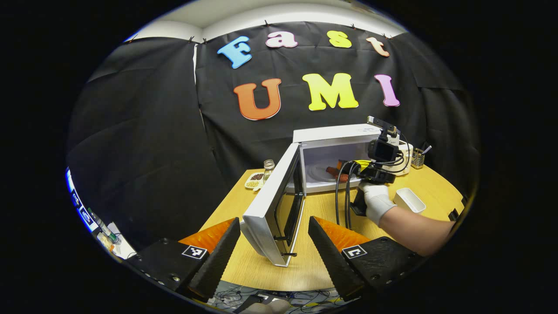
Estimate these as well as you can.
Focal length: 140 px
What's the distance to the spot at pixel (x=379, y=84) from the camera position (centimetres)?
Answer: 63.7 cm.
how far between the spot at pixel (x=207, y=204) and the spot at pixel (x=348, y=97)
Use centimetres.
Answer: 121.6 cm.
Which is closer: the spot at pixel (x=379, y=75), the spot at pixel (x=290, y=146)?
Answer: The spot at pixel (x=290, y=146).
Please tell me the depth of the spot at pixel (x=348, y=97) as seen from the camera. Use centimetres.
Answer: 72.5 cm.
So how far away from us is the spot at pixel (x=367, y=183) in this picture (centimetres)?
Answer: 25.0 cm.
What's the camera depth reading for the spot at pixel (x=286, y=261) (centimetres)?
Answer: 22.5 cm.
